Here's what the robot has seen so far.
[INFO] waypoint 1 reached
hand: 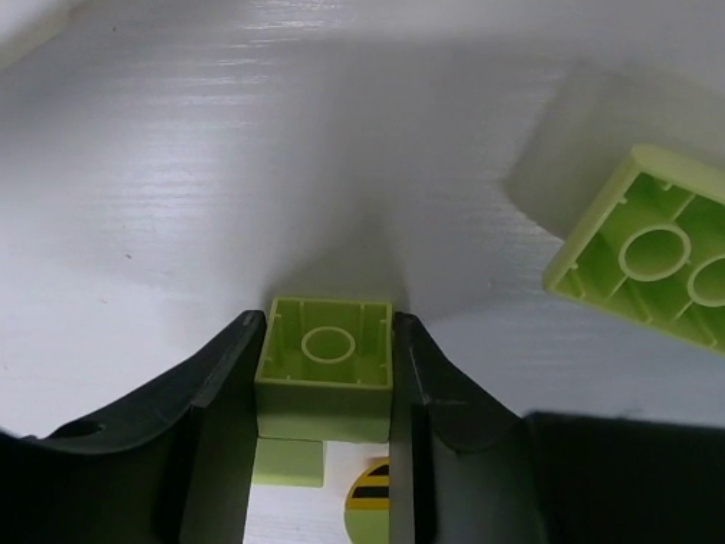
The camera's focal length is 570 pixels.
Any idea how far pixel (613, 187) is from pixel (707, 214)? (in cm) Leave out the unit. 2.0
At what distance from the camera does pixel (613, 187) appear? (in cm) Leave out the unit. 10.7
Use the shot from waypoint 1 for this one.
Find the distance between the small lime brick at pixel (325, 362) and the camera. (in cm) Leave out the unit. 13.1
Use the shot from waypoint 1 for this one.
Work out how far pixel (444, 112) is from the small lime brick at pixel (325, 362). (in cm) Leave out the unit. 6.2
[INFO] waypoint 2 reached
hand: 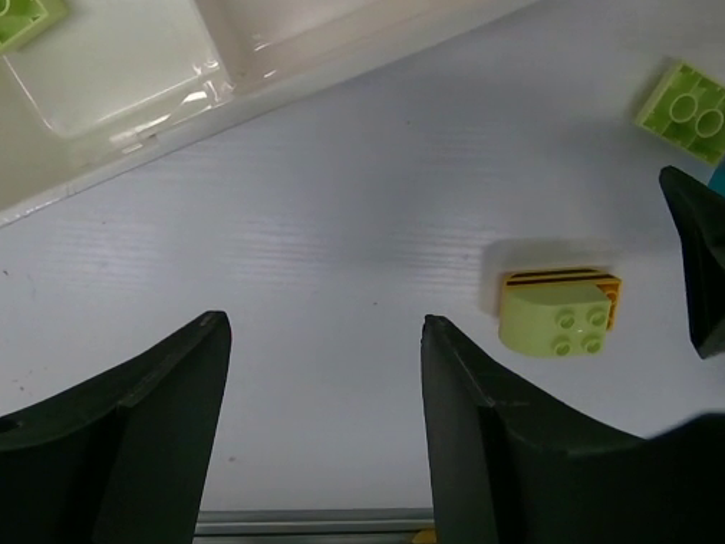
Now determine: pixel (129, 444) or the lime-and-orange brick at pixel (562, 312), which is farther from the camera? lime-and-orange brick at pixel (562, 312)
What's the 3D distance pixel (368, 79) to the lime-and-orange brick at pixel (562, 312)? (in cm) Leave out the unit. 14.6
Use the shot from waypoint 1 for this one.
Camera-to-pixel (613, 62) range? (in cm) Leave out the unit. 11.2
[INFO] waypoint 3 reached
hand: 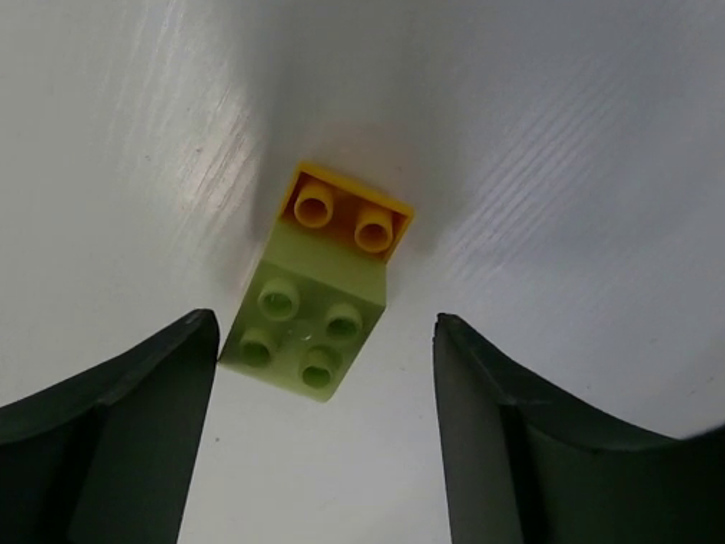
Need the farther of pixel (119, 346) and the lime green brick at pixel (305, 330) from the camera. pixel (119, 346)
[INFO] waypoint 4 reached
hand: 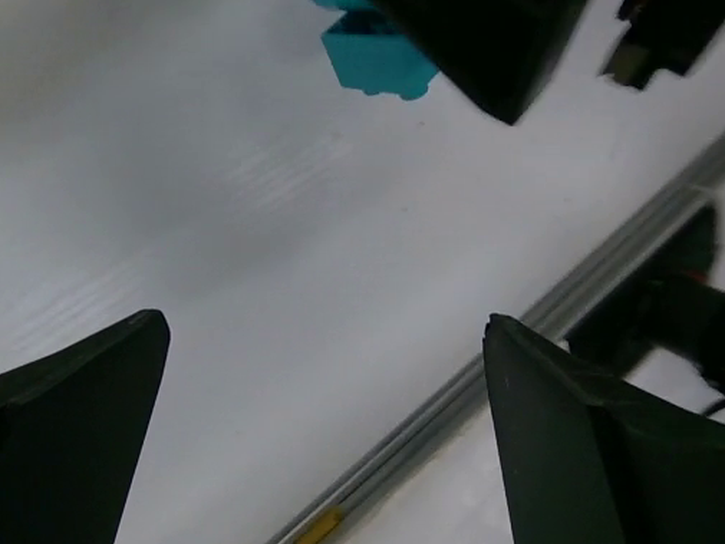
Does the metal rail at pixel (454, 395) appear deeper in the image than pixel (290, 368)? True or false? true
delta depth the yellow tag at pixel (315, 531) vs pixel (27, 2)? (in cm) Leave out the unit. 18.3
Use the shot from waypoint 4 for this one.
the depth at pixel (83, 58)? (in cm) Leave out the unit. 19.3
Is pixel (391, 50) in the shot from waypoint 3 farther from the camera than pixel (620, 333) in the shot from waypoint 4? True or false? false
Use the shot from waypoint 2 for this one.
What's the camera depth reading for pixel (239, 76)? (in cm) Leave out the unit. 24.1
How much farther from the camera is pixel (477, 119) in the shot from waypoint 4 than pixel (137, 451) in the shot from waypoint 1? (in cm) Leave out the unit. 25.6
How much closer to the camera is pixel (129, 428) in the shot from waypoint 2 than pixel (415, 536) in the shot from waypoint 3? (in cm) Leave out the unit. 16.7
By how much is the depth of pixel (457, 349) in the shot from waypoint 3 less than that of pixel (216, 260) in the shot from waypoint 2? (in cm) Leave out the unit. 16.9
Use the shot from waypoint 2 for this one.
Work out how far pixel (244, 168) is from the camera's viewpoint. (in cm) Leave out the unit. 26.8
